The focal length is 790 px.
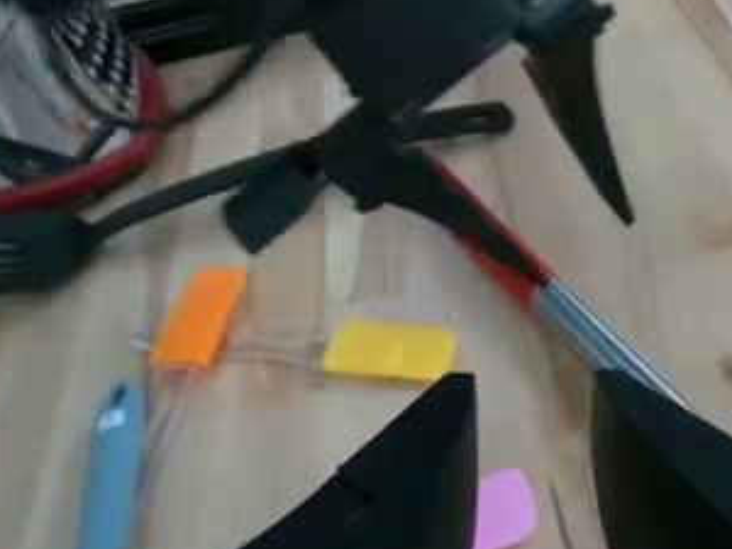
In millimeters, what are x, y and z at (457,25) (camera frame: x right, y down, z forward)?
(28, -75, 241)

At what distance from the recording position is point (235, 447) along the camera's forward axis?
1.170 feet

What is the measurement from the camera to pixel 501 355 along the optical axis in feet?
1.15

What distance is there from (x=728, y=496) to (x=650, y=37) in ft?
1.55

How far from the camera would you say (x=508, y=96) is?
478 millimetres

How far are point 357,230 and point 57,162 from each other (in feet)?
0.64

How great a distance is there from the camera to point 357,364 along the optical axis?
0.36m

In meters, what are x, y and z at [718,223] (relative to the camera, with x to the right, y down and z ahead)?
(0.170, -0.025, 0.365)

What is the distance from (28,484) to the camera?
14.81 inches

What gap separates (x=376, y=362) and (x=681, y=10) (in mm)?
317

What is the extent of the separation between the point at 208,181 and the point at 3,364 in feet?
0.46

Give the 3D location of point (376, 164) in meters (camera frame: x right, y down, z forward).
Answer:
(0.005, -0.036, 0.267)

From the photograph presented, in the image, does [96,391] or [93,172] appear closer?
[96,391]

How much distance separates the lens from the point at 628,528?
0.278 ft

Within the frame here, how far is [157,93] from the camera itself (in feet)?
1.80

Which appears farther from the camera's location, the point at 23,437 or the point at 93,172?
the point at 93,172

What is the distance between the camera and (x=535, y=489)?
0.30 metres

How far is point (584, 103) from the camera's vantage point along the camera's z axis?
0.27 metres

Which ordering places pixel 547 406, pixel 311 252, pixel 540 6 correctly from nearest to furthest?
pixel 540 6
pixel 547 406
pixel 311 252

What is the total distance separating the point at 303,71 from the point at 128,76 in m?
0.11

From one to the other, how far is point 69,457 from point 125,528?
0.06 m

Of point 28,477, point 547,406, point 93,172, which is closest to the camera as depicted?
point 547,406

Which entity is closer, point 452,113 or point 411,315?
point 411,315
